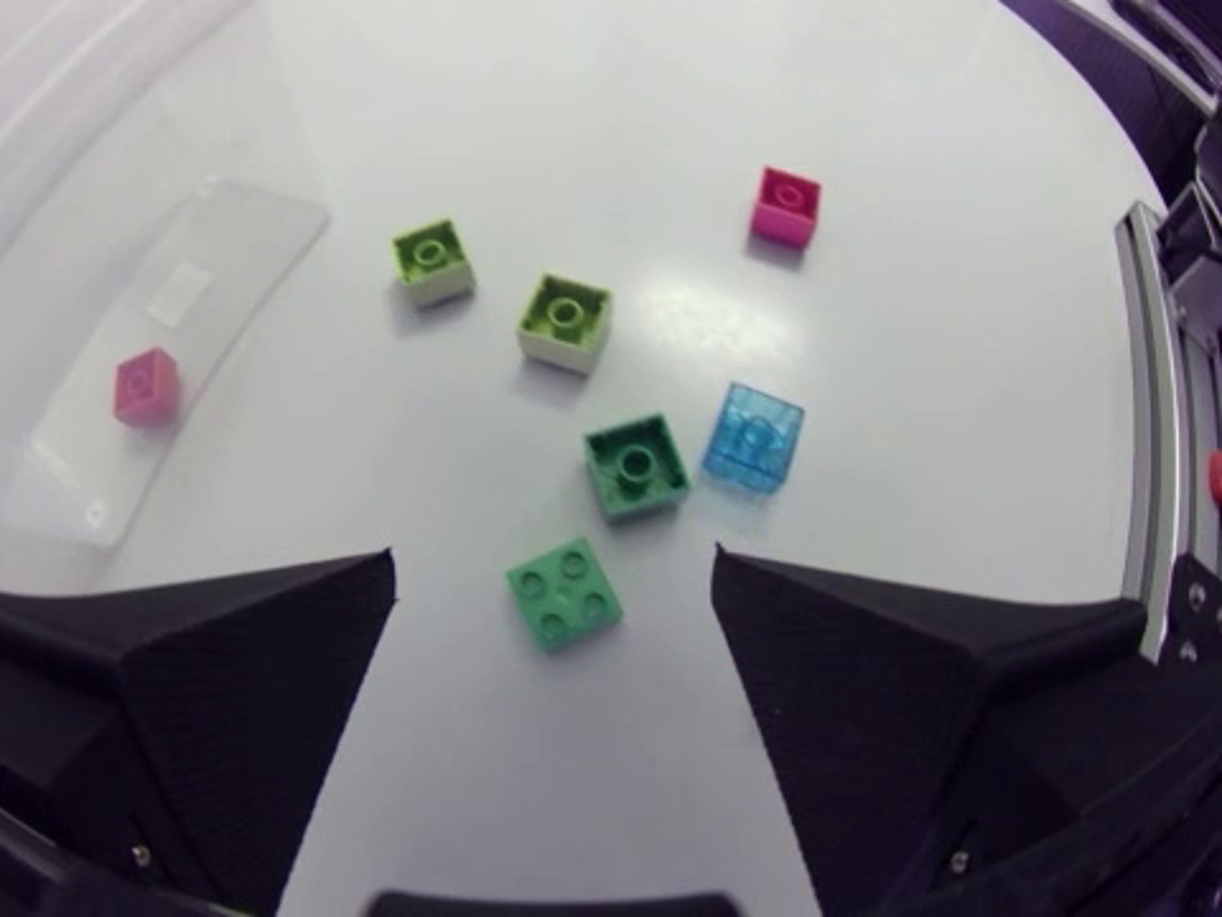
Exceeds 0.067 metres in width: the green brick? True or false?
False
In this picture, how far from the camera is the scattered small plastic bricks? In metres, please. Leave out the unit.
0.217
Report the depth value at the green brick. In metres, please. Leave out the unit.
0.193
